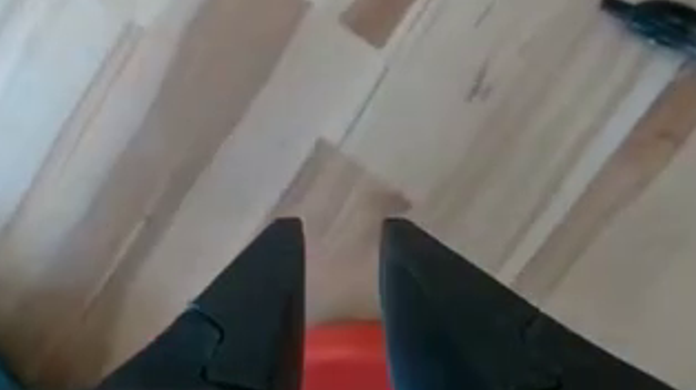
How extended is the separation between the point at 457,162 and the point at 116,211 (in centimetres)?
14.4

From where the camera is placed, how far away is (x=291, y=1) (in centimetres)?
27.9

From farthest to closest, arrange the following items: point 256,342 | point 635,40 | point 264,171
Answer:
point 264,171
point 635,40
point 256,342

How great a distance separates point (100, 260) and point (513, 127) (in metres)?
0.178

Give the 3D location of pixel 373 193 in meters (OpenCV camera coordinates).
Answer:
(0.009, -0.001, 0.275)

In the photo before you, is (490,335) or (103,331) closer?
(490,335)

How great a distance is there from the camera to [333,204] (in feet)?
0.915

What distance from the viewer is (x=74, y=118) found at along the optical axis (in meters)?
0.304

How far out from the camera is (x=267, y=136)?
28.4 cm

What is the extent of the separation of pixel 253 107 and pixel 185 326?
0.219 metres

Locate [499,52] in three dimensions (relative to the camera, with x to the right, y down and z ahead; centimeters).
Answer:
(5.4, -5.2, 26.1)

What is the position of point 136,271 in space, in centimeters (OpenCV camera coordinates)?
(-9.0, 3.2, 30.0)

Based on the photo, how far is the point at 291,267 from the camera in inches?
3.46

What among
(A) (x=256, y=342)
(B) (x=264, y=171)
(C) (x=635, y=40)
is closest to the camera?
(A) (x=256, y=342)

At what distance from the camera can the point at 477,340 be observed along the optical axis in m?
0.071

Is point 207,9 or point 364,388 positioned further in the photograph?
point 207,9

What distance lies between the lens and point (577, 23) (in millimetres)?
255

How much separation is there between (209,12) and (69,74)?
0.234ft

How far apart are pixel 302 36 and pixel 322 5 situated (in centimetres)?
1.4

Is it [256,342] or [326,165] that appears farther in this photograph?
[326,165]

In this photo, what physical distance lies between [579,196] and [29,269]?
0.231m

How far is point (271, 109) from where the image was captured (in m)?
0.283

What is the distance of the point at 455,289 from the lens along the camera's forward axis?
0.272ft
